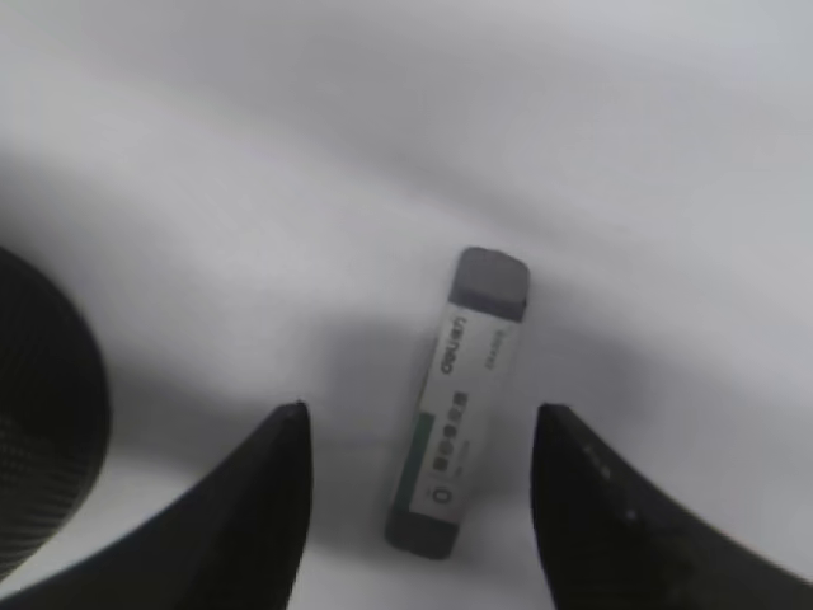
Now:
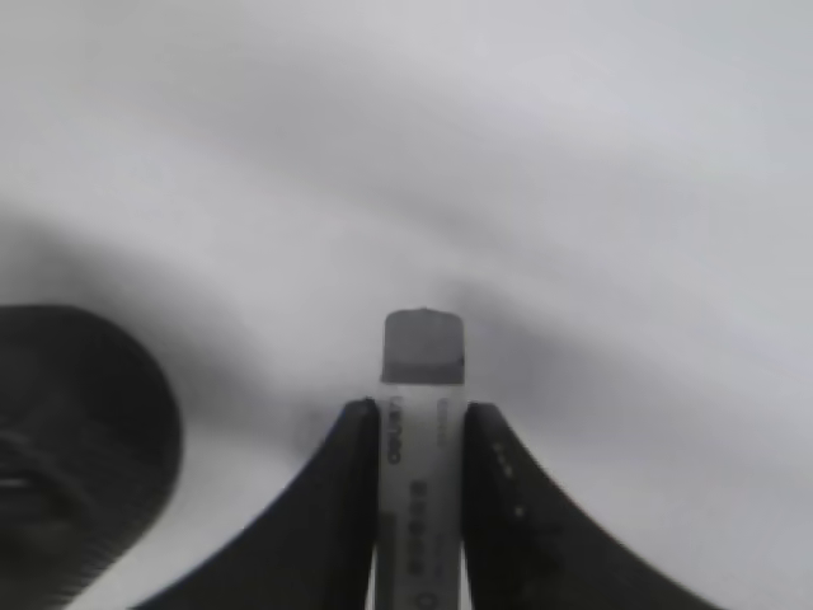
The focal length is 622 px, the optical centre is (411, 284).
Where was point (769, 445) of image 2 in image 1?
out of view
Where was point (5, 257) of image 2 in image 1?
out of view
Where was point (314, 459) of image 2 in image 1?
on the gripper
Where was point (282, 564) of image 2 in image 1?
on the gripper
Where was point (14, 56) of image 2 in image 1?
out of view
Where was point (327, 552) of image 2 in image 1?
on the gripper
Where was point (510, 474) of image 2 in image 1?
on the gripper
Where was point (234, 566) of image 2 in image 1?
on the gripper
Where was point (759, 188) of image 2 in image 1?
out of view
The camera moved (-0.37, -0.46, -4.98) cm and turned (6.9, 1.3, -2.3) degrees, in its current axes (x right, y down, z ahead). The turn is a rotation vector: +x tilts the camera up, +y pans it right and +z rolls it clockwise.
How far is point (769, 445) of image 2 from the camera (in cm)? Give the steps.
Same point in image 1: out of view, so can't triangulate
Depth by eye ≈ 17.8 cm
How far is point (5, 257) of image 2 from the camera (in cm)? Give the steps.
Same point in image 1: out of view, so can't triangulate
Depth by eye ≈ 17.5 cm
